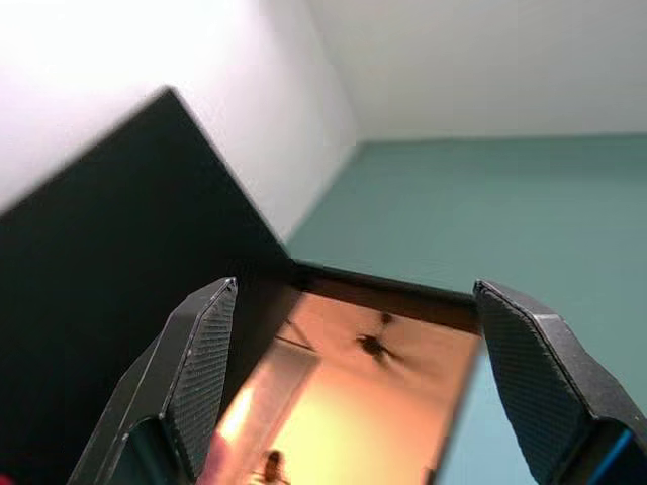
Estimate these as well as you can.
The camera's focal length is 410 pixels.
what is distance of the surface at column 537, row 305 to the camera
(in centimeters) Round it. 9 cm.
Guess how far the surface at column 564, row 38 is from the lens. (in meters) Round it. 0.82 m.
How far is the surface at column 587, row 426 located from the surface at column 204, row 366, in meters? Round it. 0.07 m.
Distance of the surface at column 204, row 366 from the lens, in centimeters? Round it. 8 cm.
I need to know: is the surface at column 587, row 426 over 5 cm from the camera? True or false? True.
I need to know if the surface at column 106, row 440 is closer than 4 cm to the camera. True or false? False.
